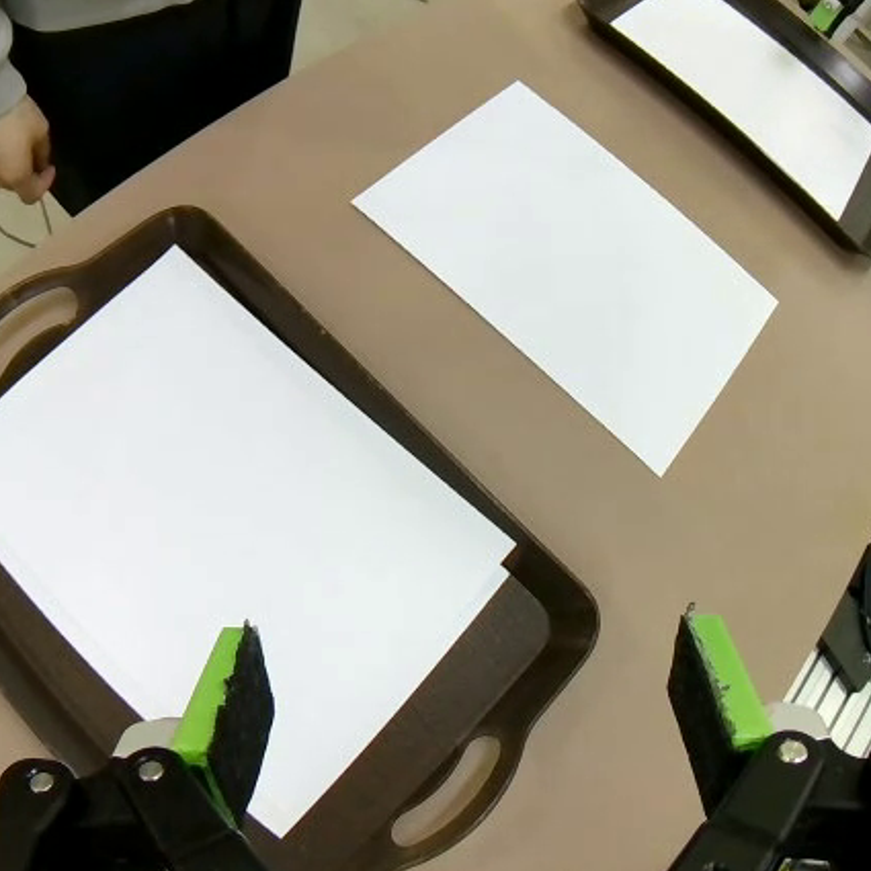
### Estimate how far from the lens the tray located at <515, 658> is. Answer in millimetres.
430 millimetres, roughly.

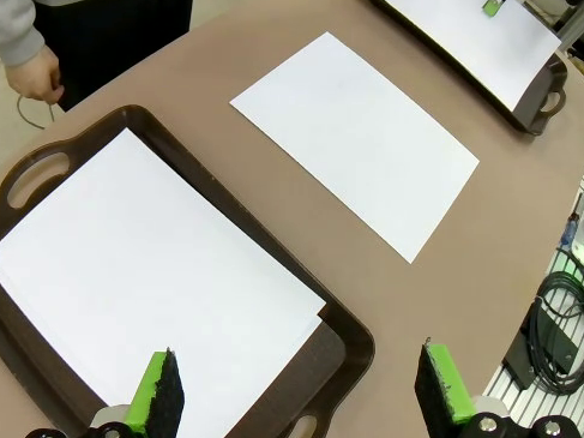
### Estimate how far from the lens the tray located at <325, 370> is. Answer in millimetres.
430 millimetres, roughly.

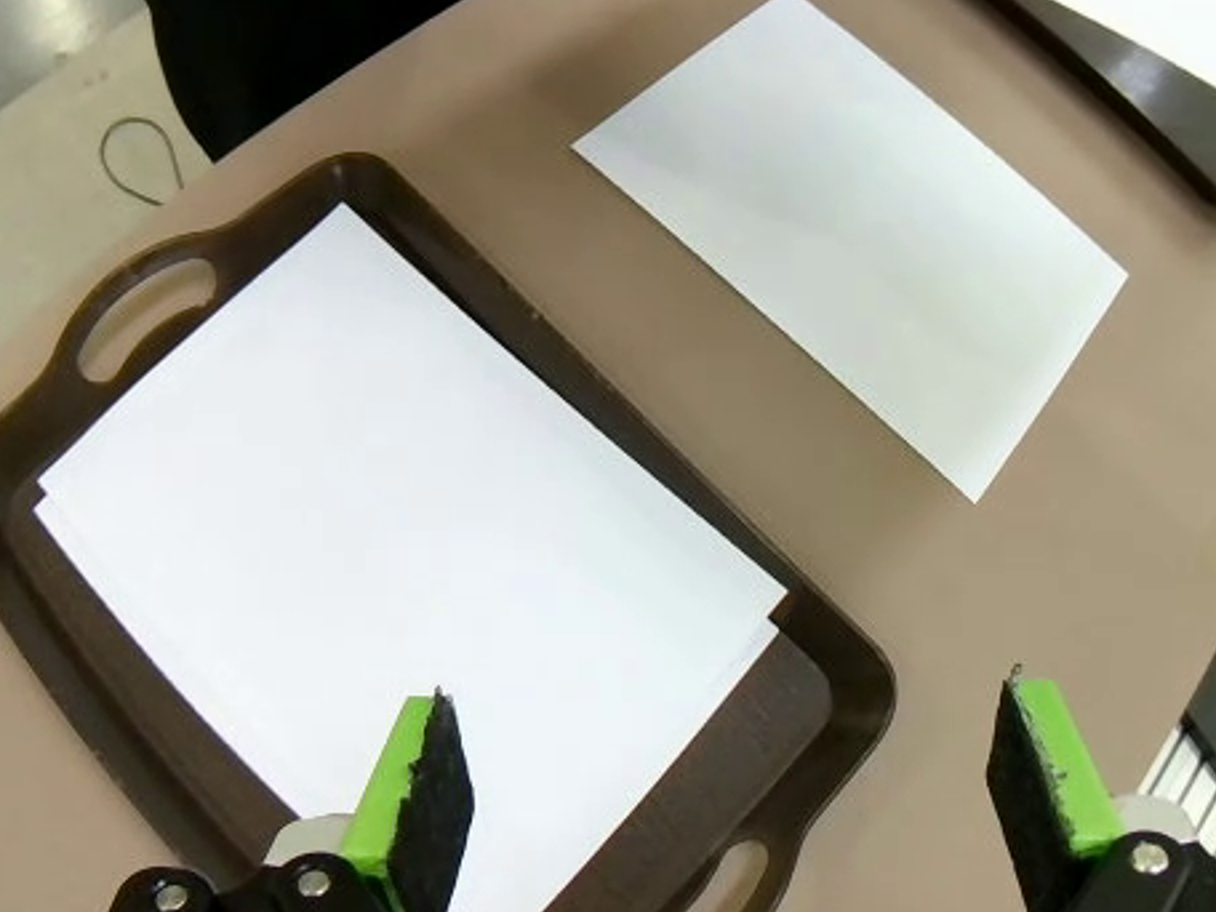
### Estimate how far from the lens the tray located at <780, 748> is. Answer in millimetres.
428 millimetres, roughly.

